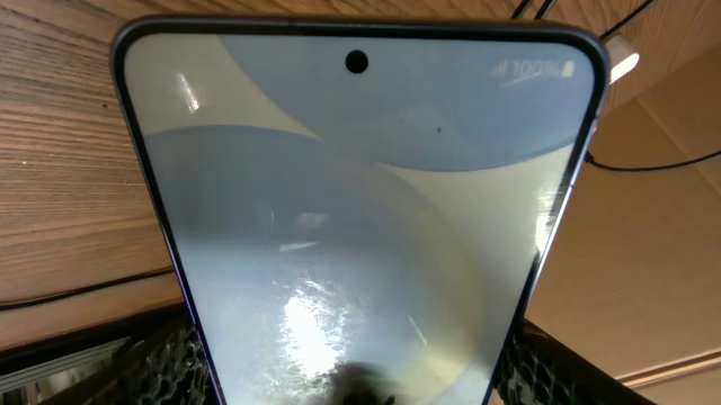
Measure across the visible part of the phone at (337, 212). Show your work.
Actual span ~ 7.6 cm
Endpoints: (157, 210), (559, 216)
Apparent span = sqrt((559 - 157)**2 + (216 - 210)**2) = 402 px
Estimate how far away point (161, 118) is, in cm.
6.1
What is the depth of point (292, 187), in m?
0.067
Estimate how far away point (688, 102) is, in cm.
61.3
